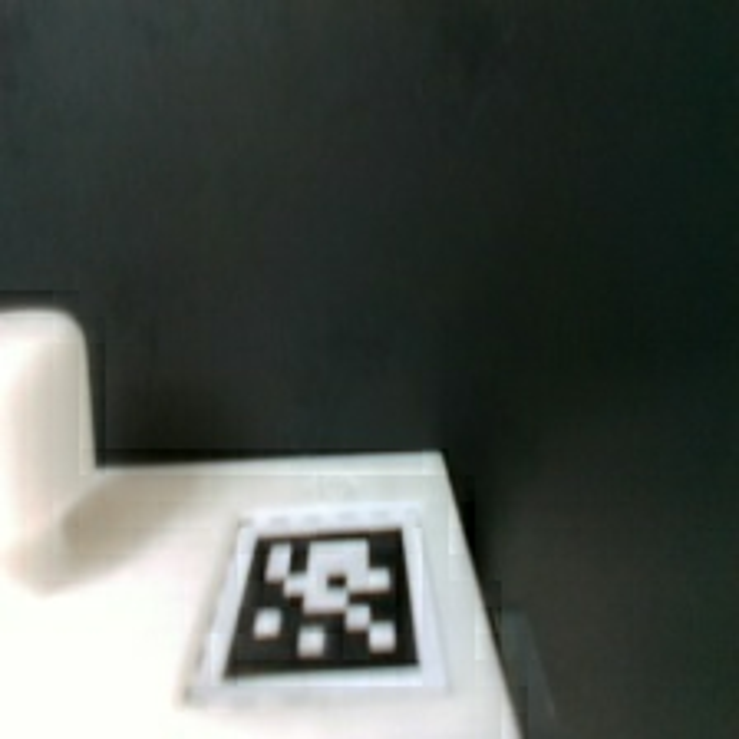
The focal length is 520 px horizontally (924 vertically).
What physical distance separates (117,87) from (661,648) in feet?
0.351

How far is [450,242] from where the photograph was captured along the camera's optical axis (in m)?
0.083

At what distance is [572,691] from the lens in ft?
0.319

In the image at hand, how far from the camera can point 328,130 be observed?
0.263 feet

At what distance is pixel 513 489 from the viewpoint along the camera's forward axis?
9.1 centimetres

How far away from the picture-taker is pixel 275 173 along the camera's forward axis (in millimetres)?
81

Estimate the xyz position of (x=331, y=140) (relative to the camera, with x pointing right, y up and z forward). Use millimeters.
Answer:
(-7, 19, 80)

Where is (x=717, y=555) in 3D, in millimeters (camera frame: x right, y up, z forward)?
(62, -19, 94)

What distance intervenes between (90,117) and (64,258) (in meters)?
0.013

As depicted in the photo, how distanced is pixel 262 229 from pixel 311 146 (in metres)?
0.011

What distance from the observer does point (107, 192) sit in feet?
0.265

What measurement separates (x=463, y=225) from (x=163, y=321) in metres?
0.049

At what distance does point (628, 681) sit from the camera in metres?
0.097

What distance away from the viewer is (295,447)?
3.47 inches

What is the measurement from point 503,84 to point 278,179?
0.035 m

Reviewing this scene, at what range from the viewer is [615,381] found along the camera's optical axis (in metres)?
0.088

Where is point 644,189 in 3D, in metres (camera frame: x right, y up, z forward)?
(0.043, 0.016, 0.083)
